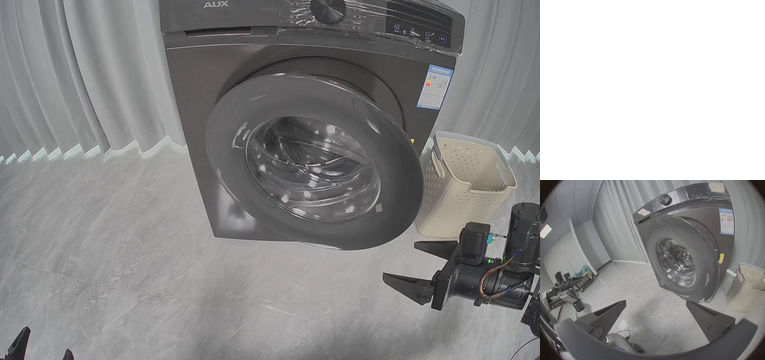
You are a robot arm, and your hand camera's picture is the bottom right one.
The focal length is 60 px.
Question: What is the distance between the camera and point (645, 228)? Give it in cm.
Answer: 39 cm

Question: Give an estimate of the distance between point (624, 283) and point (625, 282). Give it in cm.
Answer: 5 cm

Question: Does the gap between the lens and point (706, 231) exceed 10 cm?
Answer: Yes

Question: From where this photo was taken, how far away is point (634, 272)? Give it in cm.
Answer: 139 cm

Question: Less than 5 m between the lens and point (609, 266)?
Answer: Yes

